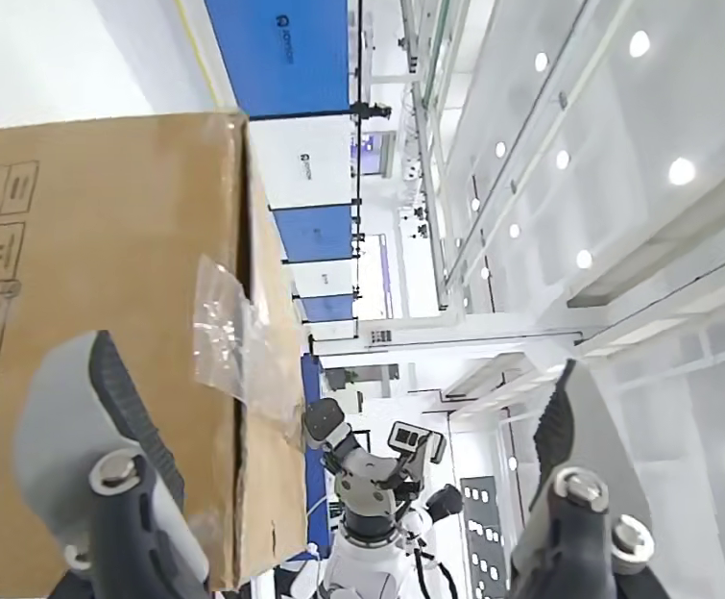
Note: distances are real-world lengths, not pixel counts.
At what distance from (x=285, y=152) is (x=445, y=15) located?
343.8cm

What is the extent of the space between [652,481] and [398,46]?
6.42 meters

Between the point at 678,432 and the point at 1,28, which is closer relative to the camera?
the point at 1,28

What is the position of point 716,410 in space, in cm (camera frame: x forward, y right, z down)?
(483.4, 388.6, 118.4)

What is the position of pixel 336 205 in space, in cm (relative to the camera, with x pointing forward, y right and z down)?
(511.7, -27.8, -100.4)

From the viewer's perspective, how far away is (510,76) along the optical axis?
6446mm

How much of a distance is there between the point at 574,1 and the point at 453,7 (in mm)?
1737

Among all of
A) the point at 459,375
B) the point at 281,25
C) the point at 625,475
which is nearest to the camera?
the point at 625,475

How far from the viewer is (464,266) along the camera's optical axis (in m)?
7.81

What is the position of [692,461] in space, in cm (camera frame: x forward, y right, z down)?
(476.7, 362.0, 174.8)

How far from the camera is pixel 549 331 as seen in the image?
6.50 meters

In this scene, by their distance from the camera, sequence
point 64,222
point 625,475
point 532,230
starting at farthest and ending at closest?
point 532,230, point 64,222, point 625,475

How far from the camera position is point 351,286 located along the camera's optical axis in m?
6.54

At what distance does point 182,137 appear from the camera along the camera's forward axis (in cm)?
26.1

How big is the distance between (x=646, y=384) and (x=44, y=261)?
6.56m

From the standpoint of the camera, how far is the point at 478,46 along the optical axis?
6.69 m

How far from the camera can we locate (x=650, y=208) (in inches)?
185.89

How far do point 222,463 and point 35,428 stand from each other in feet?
0.36

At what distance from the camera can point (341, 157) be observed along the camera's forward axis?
4.48m

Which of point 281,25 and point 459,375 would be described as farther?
point 459,375

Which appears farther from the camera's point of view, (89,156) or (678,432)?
(678,432)

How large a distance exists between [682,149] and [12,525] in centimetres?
533.9

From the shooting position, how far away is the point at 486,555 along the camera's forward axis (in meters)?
7.19
